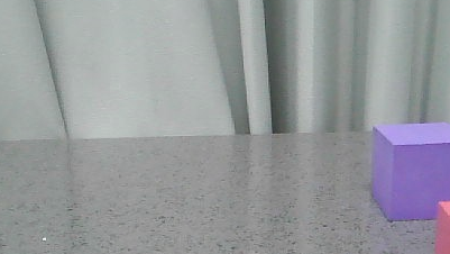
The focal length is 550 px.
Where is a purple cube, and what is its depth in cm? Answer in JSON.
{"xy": [423, 162], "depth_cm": 39.7}
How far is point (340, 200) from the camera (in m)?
0.455
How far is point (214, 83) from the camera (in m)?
0.651
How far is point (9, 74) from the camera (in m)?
0.623
